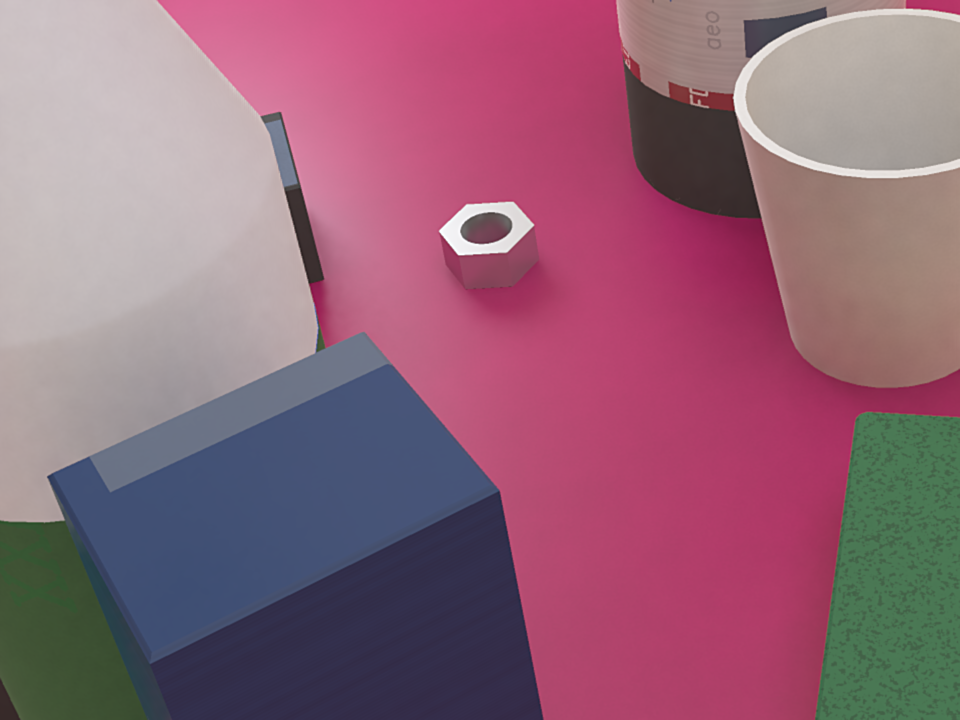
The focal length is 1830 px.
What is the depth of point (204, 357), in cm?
28.1
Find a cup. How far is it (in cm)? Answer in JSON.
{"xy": [854, 225], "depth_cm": 45.9}
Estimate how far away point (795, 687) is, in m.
0.431
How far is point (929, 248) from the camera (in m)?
0.462
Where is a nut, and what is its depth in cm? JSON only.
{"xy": [489, 245], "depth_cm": 55.6}
